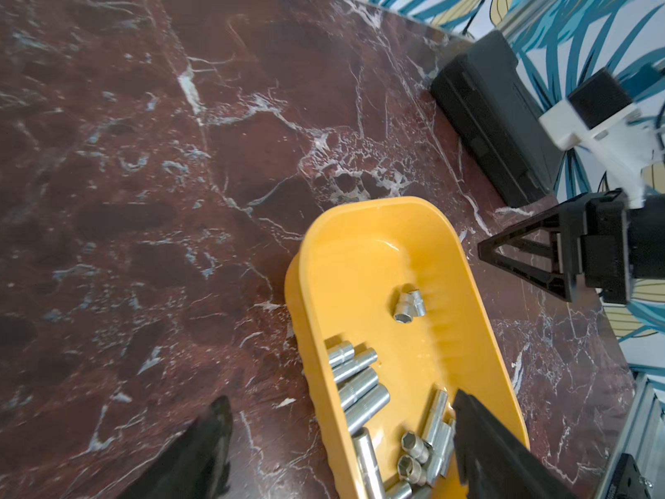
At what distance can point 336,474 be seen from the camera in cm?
19.0

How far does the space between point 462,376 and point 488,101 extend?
1.121 ft

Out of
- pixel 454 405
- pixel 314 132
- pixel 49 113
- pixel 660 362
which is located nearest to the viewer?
pixel 454 405

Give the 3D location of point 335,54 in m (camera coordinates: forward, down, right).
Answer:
(0.340, -0.222, 0.005)

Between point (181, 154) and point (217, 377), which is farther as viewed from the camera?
point (181, 154)

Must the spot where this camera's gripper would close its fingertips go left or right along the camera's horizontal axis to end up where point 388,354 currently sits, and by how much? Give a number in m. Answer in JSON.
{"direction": "right", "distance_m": 0.049}

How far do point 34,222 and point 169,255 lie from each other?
0.07m

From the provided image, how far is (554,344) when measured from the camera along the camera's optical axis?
0.41 meters

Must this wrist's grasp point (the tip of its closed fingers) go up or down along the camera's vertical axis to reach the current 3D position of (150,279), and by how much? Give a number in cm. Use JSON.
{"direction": "up", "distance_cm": 3.2}

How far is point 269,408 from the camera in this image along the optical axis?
20.3 centimetres

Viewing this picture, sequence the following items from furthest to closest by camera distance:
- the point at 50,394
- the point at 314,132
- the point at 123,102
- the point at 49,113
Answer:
the point at 314,132 → the point at 123,102 → the point at 49,113 → the point at 50,394

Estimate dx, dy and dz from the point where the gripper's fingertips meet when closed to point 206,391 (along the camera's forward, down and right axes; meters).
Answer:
(0.093, 0.037, -0.086)

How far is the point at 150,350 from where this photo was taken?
18.0cm

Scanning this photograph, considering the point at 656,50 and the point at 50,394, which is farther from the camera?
the point at 656,50

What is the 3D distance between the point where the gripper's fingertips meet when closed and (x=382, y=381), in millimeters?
170

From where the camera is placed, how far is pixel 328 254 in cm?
25.7

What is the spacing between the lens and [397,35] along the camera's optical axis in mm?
424

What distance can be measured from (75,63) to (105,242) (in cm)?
12.4

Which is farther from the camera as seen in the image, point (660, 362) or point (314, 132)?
point (660, 362)

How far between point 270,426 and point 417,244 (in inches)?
7.63

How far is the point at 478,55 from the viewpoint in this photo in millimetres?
392

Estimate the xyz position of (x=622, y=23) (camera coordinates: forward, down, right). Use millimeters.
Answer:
(477, -379, 521)

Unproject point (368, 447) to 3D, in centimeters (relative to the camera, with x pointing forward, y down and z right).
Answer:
(21.2, 14.1, 2.8)

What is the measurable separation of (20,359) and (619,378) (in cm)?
78.1

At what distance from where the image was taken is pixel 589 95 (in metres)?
0.19

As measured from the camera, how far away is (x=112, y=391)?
0.17 metres

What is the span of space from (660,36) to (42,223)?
0.84 meters
